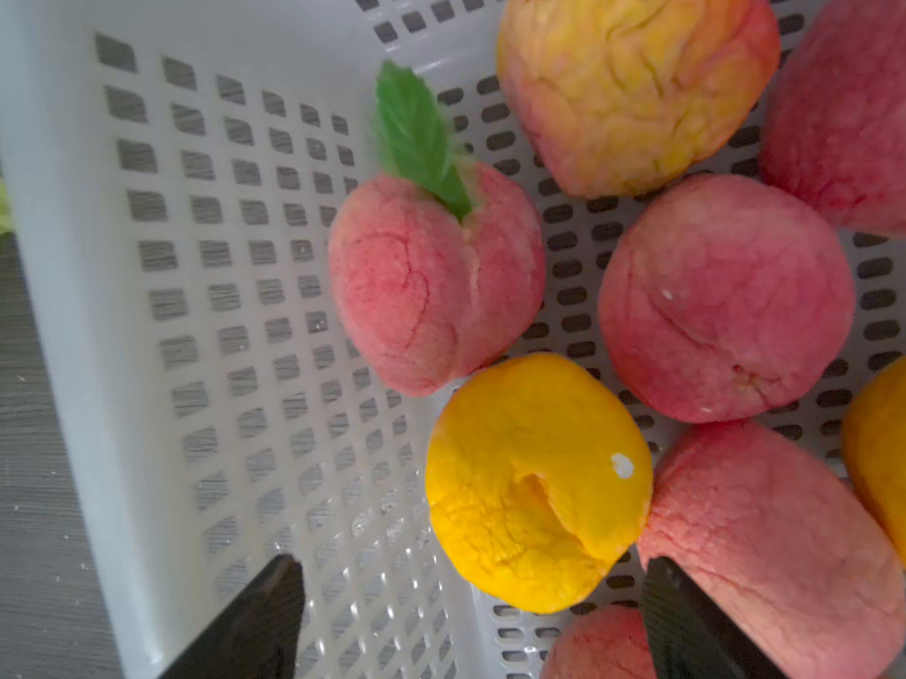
The estimated depth of the rounded orange-pink peach @ x=756, y=519 from the camera is 117mm.
Distance from the fingertips to the yellow fruit @ x=537, y=480: 30mm.
Relative to the jaws, the side-to-side position of the rounded orange-pink peach @ x=756, y=519 is 70mm right.
